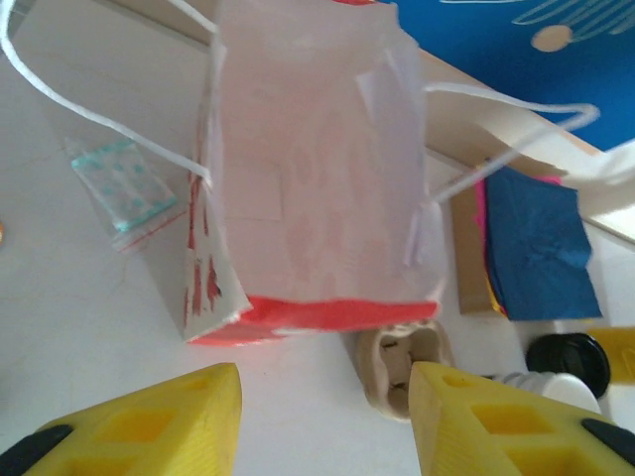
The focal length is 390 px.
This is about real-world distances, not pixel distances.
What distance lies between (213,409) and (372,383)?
0.35 m

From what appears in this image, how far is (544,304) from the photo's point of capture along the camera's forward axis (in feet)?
1.74

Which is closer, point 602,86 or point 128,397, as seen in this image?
point 128,397

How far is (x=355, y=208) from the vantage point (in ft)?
1.03

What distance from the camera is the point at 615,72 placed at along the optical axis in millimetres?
448

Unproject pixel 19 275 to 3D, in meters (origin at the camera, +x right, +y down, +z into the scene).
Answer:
(-0.271, 0.034, 0.350)

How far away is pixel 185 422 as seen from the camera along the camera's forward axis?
6.5 cm

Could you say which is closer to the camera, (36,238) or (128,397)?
(128,397)

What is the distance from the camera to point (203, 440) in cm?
6.8

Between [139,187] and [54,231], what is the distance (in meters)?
0.09

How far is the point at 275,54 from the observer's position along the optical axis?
30.4 cm

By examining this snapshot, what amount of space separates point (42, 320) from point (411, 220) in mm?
336

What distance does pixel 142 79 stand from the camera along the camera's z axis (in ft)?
1.47

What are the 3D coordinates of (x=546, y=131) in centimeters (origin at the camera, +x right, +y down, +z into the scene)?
(32.7, -15.2, 55.5)

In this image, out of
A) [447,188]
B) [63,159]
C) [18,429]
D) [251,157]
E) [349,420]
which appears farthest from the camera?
[447,188]

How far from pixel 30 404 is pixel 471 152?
2.104 feet

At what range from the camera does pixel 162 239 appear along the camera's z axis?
1.342 ft
